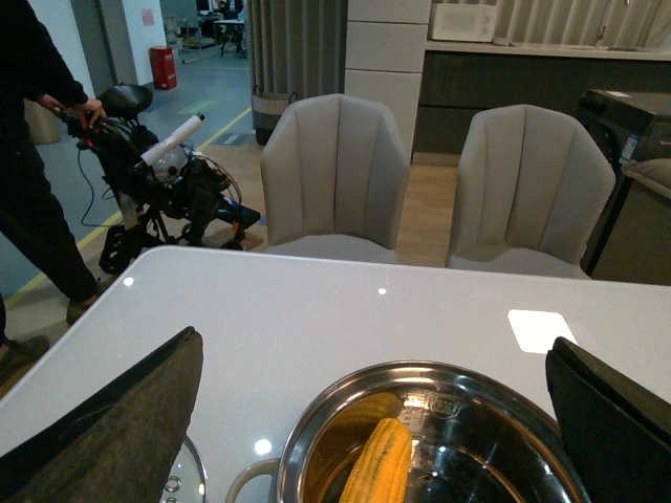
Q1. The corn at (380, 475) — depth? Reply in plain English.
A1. Relative to the camera, the corn at (380, 475) sits at a depth of 333 mm.

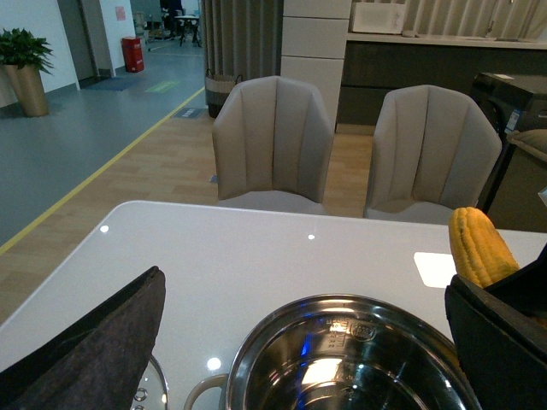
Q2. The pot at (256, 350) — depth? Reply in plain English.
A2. Relative to the camera, the pot at (256, 350) sits at a depth of 332 mm.

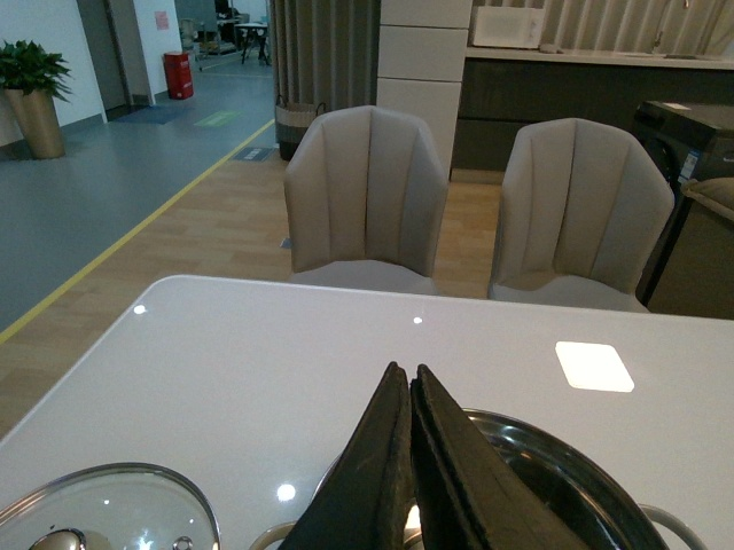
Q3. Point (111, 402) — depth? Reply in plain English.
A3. Relative to the camera, point (111, 402) sits at a depth of 569 mm.

